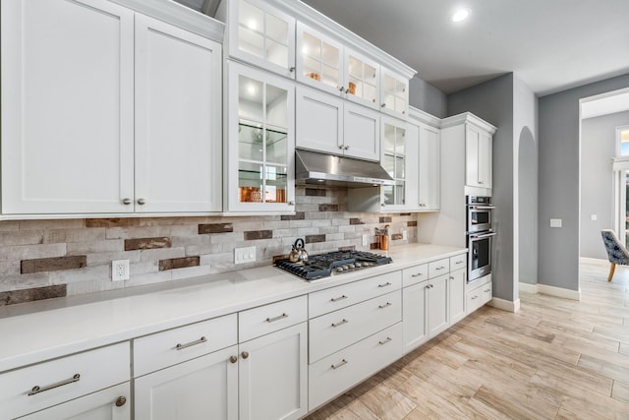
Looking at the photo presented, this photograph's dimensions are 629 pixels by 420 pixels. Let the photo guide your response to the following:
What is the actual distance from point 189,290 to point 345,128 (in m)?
1.66

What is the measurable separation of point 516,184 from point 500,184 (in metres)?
0.19

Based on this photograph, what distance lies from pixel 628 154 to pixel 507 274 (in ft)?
16.0

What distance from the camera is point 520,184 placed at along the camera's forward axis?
13.9 feet

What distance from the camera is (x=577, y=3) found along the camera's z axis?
7.31 ft

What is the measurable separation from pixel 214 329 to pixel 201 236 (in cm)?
75

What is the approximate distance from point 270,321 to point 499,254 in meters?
3.43

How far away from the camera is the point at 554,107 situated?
160 inches

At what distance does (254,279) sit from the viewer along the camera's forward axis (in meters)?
1.75

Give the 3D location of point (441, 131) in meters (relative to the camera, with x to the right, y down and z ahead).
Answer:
(1.63, -1.01, 3.35)

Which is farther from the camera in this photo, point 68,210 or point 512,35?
point 512,35

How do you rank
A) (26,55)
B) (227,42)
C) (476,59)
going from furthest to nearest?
(476,59) → (227,42) → (26,55)

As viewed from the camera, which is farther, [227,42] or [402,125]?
[402,125]

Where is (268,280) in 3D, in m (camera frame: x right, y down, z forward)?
(-0.30, 0.47, 1.73)

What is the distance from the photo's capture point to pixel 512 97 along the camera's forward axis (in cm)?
342

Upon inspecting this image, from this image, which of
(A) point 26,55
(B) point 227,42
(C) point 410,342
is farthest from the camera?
(C) point 410,342

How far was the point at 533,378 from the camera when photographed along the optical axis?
2.16 meters

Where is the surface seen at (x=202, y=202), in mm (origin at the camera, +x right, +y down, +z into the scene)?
(-666, -47, 1560)

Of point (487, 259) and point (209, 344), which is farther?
point (487, 259)

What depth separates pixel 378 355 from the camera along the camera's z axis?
2.07 meters

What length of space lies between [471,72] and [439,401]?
3698mm

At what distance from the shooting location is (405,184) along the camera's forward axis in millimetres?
2857

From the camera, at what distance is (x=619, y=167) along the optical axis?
18.0ft
